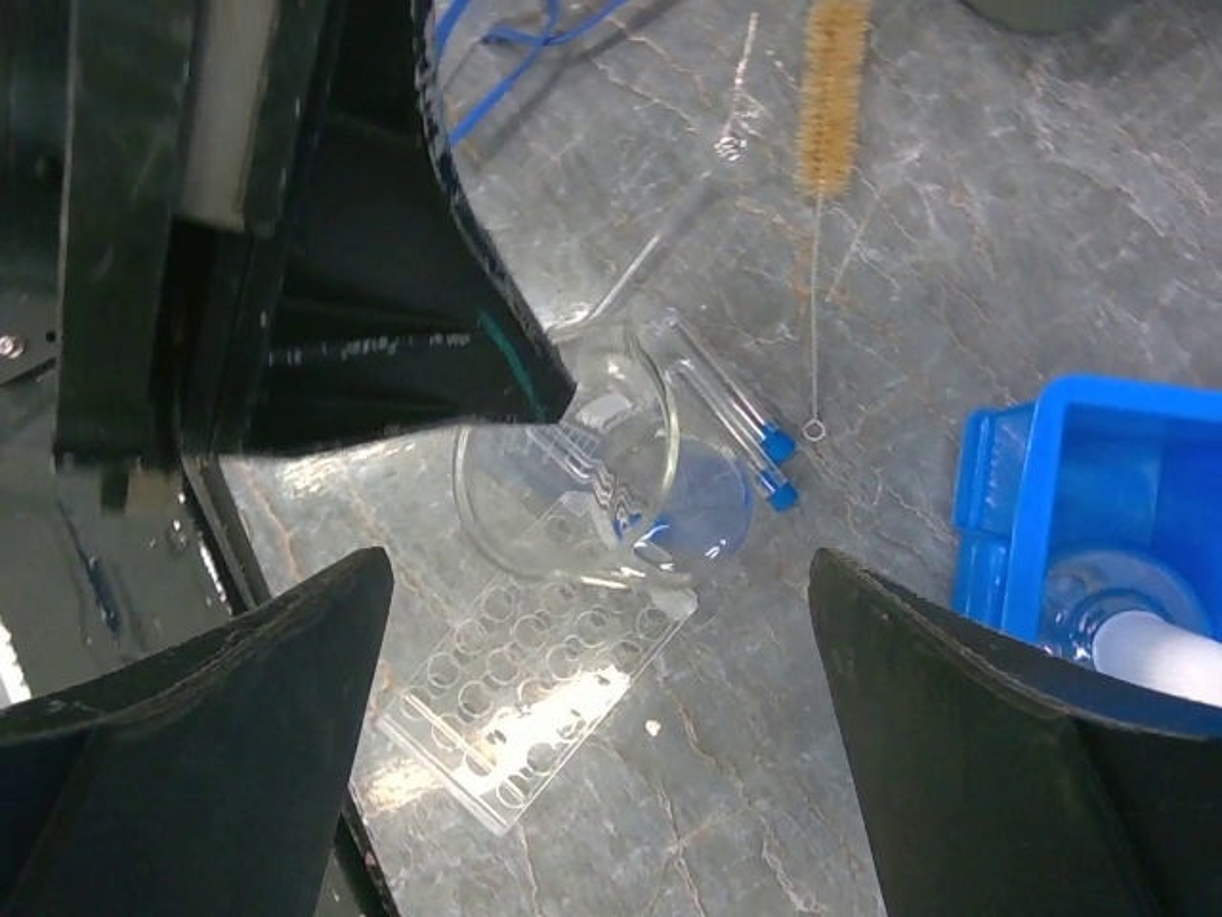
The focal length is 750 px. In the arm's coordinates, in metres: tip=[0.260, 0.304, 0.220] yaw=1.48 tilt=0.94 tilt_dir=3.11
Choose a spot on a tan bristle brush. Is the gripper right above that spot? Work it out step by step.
Tan bristle brush: pixel (837, 27)
Where the gripper would land: (641, 534)
Gap right in the image ~ 0.092 m
Gap up in the image ~ 0.226 m
Image right, in the arm's axes = (cos(yaw), sin(yaw)) = (cos(1.48), sin(1.48)) = (0.091, 0.996)
Image up, in the arm's axes = (-sin(yaw), cos(yaw)) = (-0.996, 0.091)
Move = gap right * image right + gap up * image up = 0.092 * (0.091, 0.996) + 0.226 * (-0.996, 0.091) = (-0.217, 0.112) m
Goal = tip + move = (0.260, 0.304) + (-0.217, 0.112) = (0.043, 0.416) m
Distance to move = sqrt((-0.217)**2 + 0.112**2) = 0.244 m
Lined up (within 0.02 m)? 0.244 >= 0.02, so no
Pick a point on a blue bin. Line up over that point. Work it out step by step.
Blue bin: pixel (1110, 463)
Where the gripper would land: (641, 534)
Gap right in the image ~ 0.209 m
Gap up in the image ~ 0.030 m
Image right, in the arm's axes = (cos(yaw), sin(yaw)) = (cos(1.48), sin(1.48)) = (0.091, 0.996)
Image up, in the arm's axes = (-sin(yaw), cos(yaw)) = (-0.996, 0.091)
Move = gap right * image right + gap up * image up = 0.209 * (0.091, 0.996) + 0.030 * (-0.996, 0.091) = (-0.011, 0.211) m
Goal = tip + move = (0.260, 0.304) + (-0.011, 0.211) = (0.249, 0.515) m
Distance to move = sqrt((-0.011)**2 + 0.211**2) = 0.211 m
Lined up before moving (within 0.02 m)? 0.211 >= 0.02, so no
